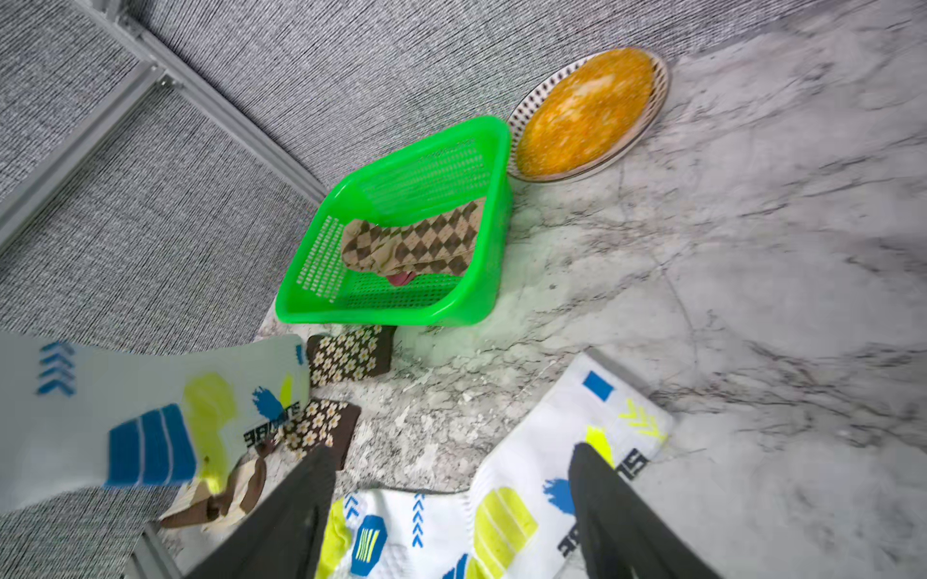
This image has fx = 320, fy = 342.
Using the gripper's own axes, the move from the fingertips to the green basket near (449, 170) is 0.7 cm left, 1.1 cm up and 43.6 cm forward.
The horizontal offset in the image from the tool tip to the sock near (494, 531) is 3.5 cm right.
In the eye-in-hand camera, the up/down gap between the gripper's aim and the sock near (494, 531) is 20.7 cm down.
